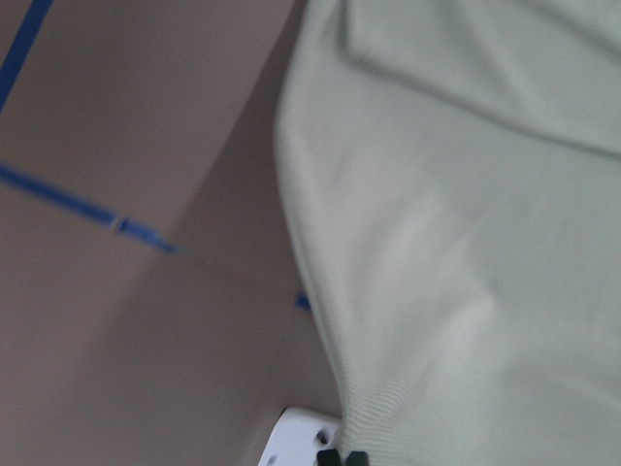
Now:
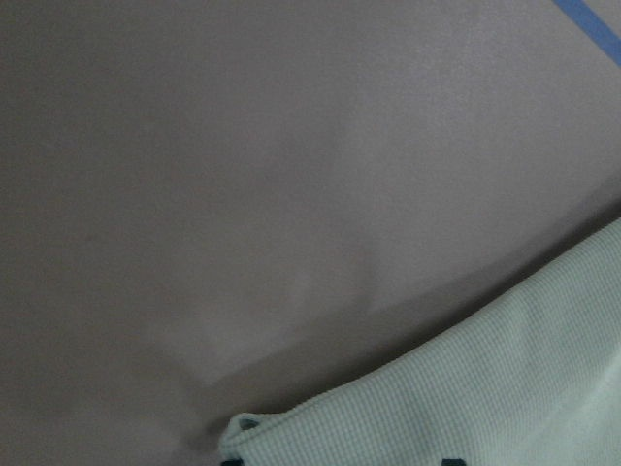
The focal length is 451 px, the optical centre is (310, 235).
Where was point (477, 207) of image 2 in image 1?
out of view
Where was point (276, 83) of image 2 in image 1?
out of view
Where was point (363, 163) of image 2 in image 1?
out of view
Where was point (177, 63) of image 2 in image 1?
out of view
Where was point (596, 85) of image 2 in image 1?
out of view
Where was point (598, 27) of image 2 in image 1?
out of view
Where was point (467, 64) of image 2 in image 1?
out of view
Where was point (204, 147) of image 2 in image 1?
out of view
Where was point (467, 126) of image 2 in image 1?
out of view
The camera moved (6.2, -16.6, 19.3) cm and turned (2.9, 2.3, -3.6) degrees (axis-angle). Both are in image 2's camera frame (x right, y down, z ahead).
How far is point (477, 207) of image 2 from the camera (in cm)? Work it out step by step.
Same point in image 1: out of view, so can't triangulate
Depth ~ 18.5 cm
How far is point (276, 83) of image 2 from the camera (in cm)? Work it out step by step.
Same point in image 1: out of view, so can't triangulate
Depth ~ 15.6 cm
